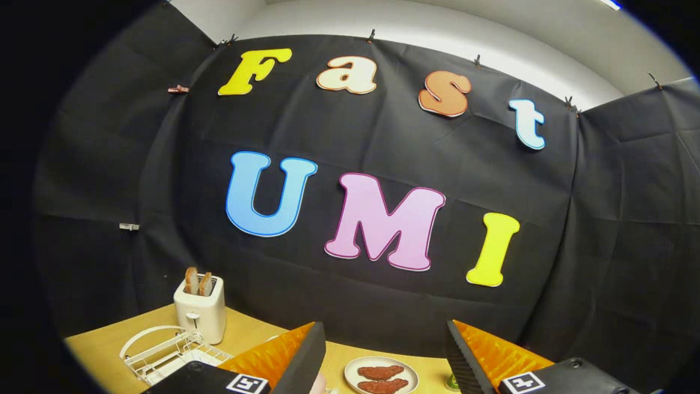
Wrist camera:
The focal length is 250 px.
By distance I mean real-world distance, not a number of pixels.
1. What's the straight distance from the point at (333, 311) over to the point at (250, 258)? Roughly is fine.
14 inches
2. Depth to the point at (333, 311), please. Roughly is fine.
29 inches
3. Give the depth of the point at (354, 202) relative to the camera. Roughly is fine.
31 inches
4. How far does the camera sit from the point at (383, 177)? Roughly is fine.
31 inches
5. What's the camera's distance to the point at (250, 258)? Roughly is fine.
31 inches
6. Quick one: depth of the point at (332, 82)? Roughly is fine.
33 inches
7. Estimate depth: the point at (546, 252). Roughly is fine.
28 inches
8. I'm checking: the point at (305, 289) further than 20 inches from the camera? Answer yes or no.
Yes
